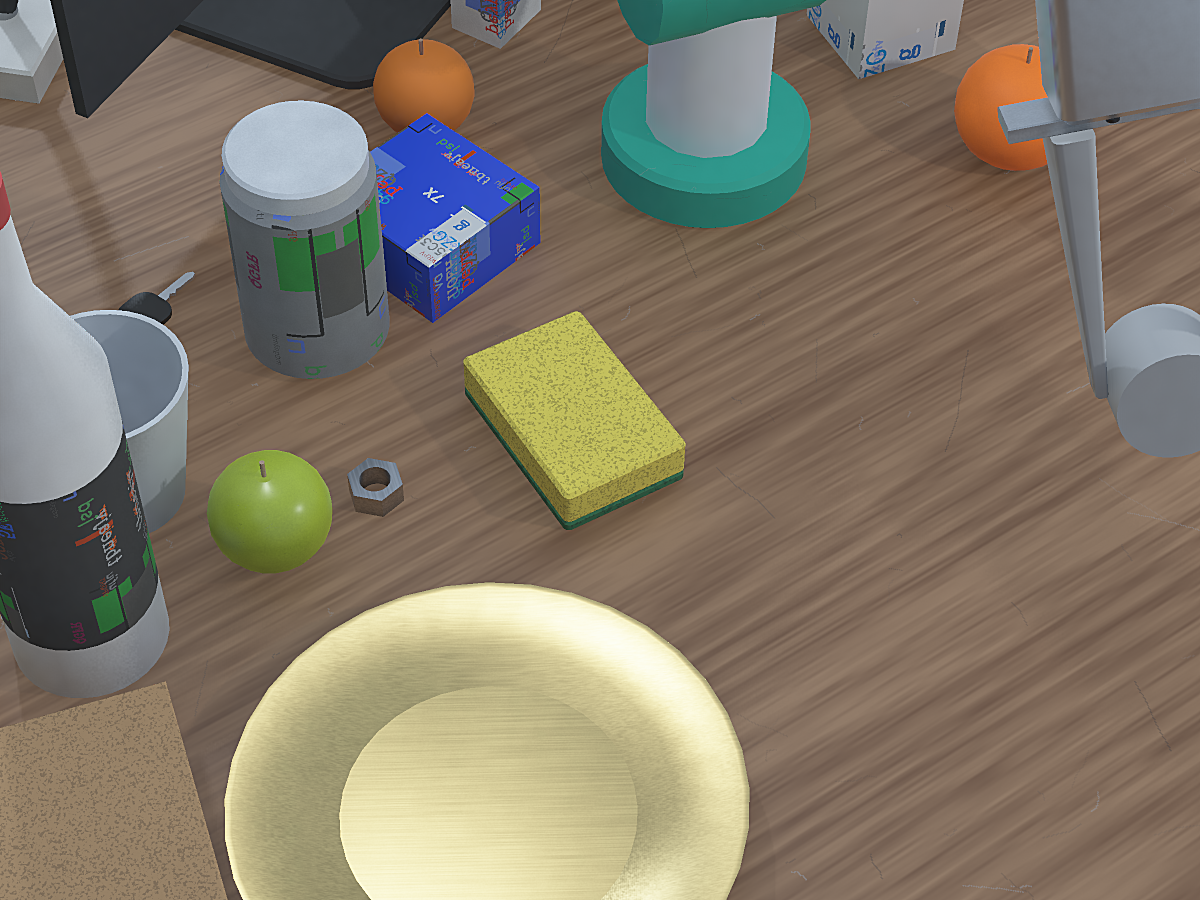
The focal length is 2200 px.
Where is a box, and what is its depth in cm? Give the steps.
Location: (449, 216)
Endpoints: (389, 139), (492, 278)
Size in pixels = sqrt((492 - 389)**2 + (278 - 139)**2) = 173 px
True size ~ 9.9 cm
Depth = focal length * true size / size in pixels = 2200 * 9.9 / 173 = 125.9 cm
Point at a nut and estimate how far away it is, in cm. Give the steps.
Location: (375, 476)
Endpoints: (367, 458), (384, 515)
Size in pixels = sqrt((384 - 367)**2 + (515 - 458)**2) = 59 px
True size ~ 3.2 cm
Depth = focal length * true size / size in pixels = 2200 * 3.2 / 59 = 119.3 cm
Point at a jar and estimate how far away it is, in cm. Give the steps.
Location: (305, 238)
Endpoints: (287, 101), (326, 377)
Size in pixels = sqrt((326 - 287)**2 + (377 - 101)**2) = 279 px
True size ~ 15.0 cm
Depth = focal length * true size / size in pixels = 2200 * 15.0 / 279 = 118.3 cm
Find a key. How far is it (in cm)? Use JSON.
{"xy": [156, 302], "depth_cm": 122.2}
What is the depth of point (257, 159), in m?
1.10
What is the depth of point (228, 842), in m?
0.99
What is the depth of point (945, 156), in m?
1.31
